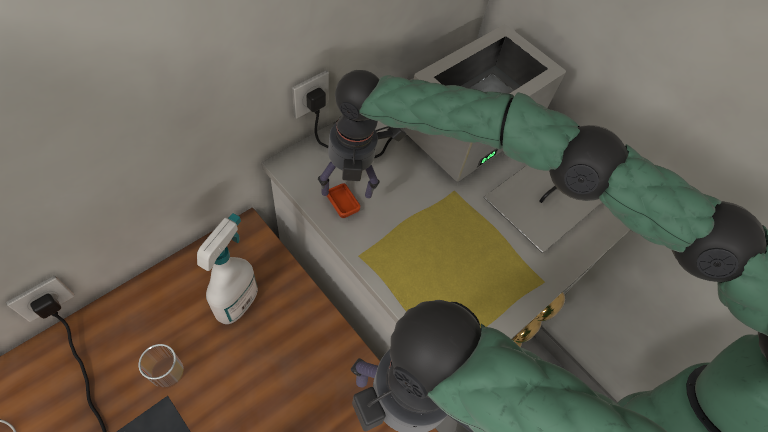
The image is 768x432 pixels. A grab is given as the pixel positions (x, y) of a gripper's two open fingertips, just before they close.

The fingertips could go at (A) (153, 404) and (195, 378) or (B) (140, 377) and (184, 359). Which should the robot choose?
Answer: B

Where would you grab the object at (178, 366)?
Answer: [[146, 387], [184, 353]]

